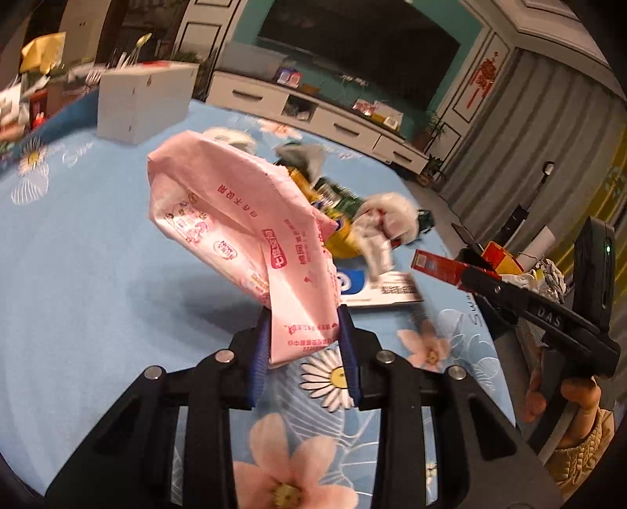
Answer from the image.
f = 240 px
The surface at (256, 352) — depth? 8.0 centimetres
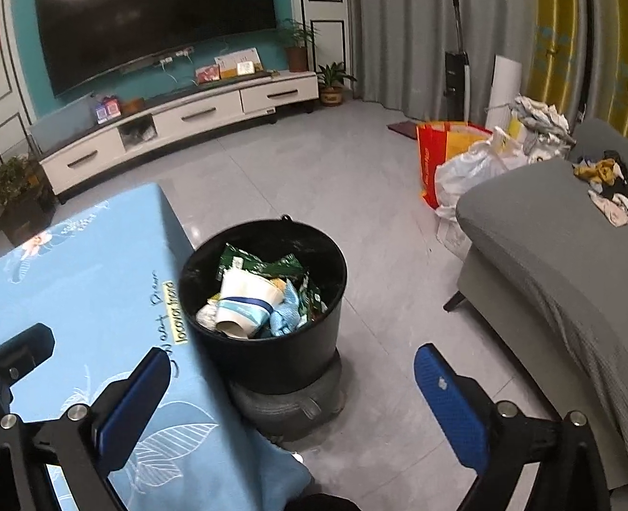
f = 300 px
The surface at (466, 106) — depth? 140.4 centimetres
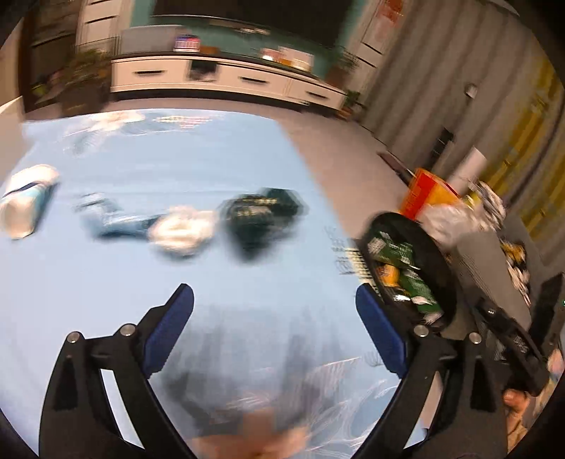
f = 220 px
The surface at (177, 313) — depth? 8.6 centimetres
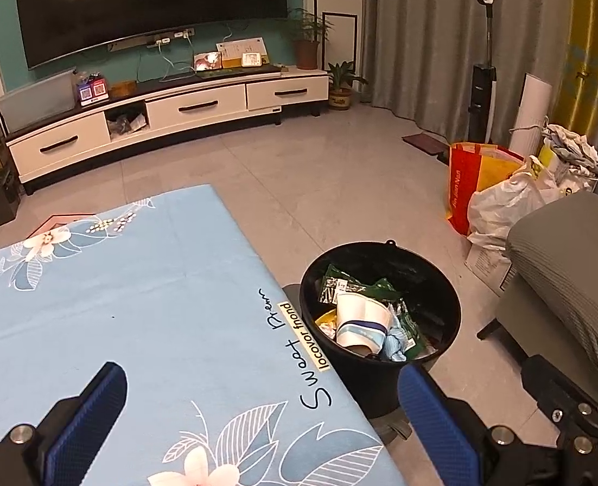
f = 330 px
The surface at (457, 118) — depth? 193.7 centimetres
